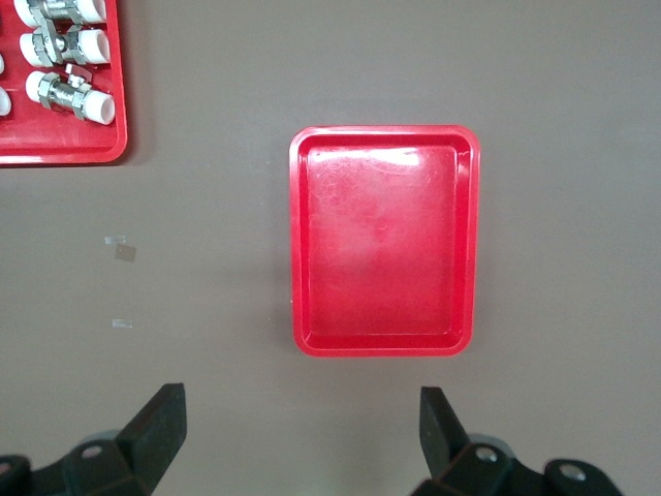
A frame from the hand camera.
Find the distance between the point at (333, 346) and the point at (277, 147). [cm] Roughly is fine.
About 31 cm, straight-line.
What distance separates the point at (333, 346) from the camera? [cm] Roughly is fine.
I'd estimate 60 cm.
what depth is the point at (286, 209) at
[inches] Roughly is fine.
The point at (286, 209) sits about 23 in away.
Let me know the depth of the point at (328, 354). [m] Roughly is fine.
About 0.59 m from the camera.
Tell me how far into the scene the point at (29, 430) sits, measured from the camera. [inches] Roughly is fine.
Maybe 26 in.
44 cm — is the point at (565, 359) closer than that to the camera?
no
